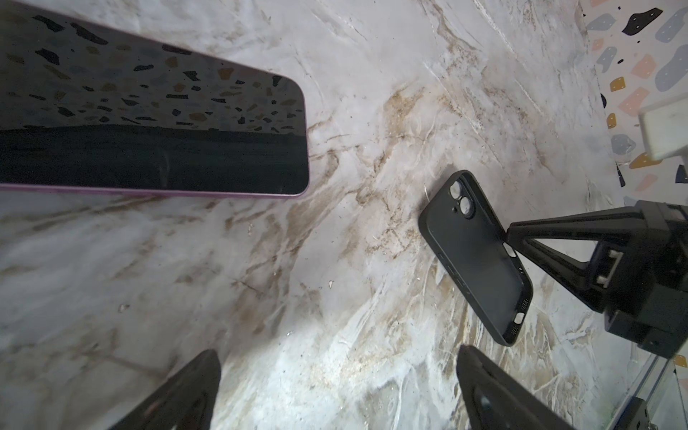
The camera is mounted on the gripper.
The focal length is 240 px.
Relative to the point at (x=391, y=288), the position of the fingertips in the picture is lower.
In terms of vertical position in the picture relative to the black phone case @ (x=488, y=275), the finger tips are further down.
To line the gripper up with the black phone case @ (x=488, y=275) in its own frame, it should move 5.7 in right and 2.1 in down.
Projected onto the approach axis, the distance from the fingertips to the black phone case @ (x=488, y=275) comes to 4.8 in.
